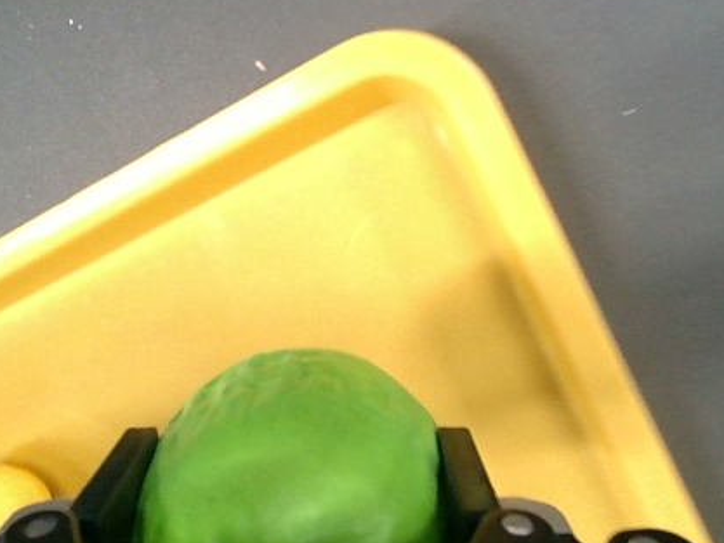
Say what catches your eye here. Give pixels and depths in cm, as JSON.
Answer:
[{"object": "apple", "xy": [289, 497], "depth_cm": 12.2}]

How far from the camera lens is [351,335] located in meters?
0.27

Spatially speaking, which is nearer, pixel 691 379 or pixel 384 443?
pixel 384 443

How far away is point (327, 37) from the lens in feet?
0.80

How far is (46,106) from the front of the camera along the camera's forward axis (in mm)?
267

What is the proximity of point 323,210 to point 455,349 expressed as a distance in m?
0.07

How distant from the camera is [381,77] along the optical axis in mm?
225

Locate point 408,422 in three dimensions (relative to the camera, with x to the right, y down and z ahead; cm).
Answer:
(1.0, 3.1, 14.3)

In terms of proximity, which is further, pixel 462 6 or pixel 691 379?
pixel 691 379

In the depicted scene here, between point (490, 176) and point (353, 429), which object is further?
point (490, 176)

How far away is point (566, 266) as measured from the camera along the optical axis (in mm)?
224

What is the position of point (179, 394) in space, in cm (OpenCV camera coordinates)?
(-7.8, 5.2, 28.6)

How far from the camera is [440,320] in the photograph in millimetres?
260

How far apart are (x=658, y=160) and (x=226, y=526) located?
0.19 metres

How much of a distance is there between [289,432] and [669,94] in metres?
0.18

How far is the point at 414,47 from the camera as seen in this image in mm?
218

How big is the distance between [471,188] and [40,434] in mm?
221

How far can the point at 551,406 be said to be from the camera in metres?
0.26
